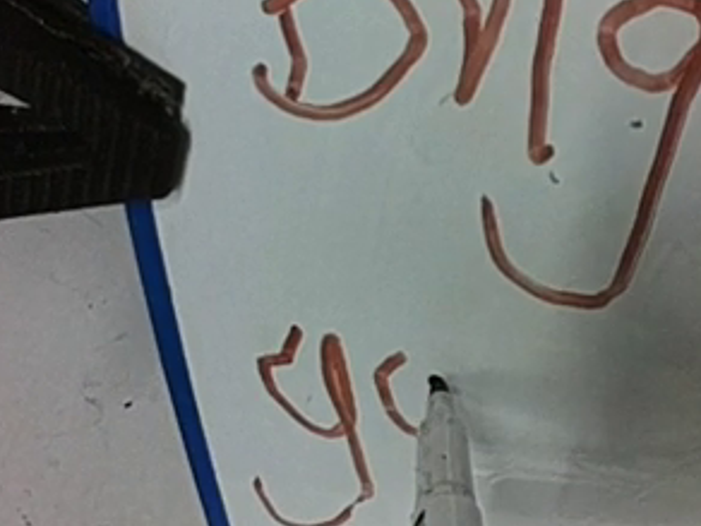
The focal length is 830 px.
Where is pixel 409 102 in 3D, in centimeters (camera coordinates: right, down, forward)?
(0.9, -2.4, 12.0)

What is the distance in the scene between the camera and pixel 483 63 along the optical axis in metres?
0.11

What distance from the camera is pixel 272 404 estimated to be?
164mm

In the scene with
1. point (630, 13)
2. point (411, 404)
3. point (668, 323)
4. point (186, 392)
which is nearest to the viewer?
point (630, 13)

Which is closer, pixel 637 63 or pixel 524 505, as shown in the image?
pixel 637 63

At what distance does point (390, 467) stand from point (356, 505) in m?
0.02

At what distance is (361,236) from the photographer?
13.5 centimetres

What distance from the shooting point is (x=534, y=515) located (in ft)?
0.51

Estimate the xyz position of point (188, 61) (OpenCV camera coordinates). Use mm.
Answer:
(-27, -32, 130)

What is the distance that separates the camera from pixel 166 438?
277mm

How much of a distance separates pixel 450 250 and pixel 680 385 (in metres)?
0.04

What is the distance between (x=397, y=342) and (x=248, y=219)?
3.3 cm

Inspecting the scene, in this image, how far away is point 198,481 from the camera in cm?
18.5

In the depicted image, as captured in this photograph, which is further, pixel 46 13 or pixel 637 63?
pixel 46 13

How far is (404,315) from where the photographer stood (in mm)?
140

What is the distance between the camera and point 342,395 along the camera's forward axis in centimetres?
15.5

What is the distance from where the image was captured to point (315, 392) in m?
0.16

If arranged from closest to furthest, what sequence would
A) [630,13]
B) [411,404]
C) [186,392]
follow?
1. [630,13]
2. [411,404]
3. [186,392]

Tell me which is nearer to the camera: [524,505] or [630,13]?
[630,13]

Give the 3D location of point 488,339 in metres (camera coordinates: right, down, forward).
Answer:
(0.023, 0.013, 0.137)

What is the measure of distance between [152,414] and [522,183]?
200 millimetres

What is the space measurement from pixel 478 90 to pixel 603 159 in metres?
0.02
